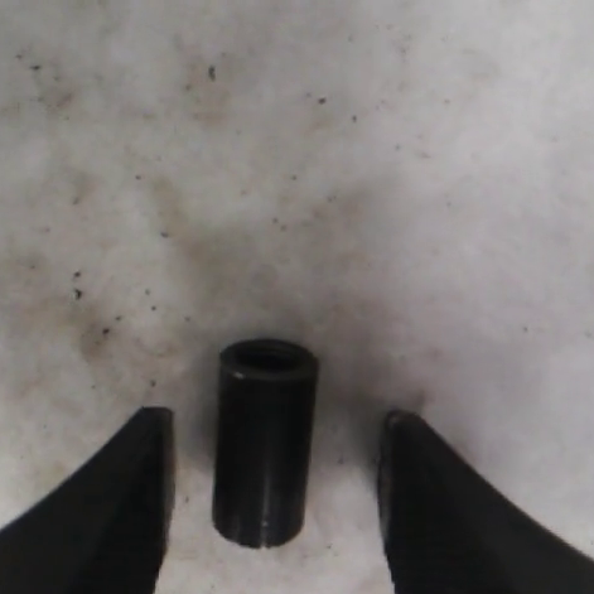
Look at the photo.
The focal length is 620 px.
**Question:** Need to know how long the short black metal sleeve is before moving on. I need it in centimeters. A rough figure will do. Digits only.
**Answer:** 4

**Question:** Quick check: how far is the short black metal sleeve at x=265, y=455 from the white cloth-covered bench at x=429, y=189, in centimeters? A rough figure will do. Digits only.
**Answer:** 6

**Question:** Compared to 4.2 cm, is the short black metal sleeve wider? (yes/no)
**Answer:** no

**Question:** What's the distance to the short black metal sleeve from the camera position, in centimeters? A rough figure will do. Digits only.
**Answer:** 11

